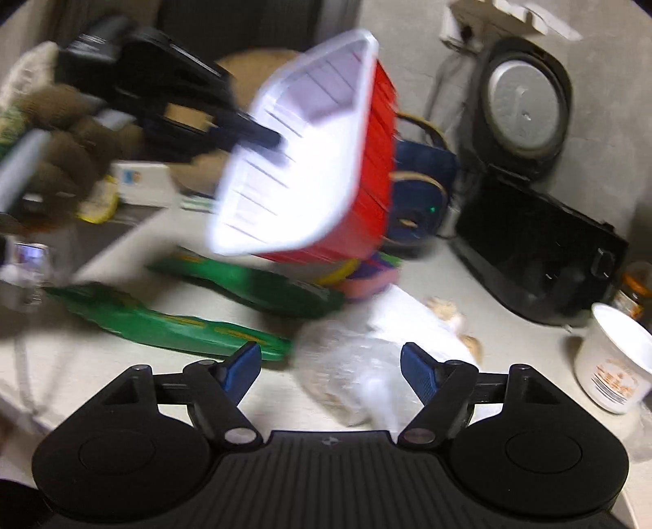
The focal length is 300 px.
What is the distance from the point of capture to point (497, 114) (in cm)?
48.4

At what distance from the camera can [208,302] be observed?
0.298 m

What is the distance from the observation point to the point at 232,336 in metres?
0.229

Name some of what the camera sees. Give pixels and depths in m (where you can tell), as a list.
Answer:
- white cup (615,358)
- black appliance (538,252): 0.340 m
- jar (636,293)
- crumpled clear plastic bag (346,366)

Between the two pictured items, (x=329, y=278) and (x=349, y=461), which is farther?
(x=329, y=278)

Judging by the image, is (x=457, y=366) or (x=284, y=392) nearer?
(x=457, y=366)

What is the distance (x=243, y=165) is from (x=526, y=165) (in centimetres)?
60.6

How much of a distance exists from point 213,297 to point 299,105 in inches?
8.36

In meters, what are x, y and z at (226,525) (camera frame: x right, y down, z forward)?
(-0.015, 0.038, 0.032)

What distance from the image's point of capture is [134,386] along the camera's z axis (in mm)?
73

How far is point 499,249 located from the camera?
40.4 cm

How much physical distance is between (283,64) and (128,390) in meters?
0.634

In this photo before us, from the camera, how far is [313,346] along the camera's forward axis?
0.734ft

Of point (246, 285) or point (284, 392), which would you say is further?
point (246, 285)

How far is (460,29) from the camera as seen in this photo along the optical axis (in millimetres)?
463

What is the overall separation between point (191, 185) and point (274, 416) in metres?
0.529

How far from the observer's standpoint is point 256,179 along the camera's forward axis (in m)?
0.227

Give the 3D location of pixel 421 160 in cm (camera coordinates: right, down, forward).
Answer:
(13.0, -16.1, 39.2)
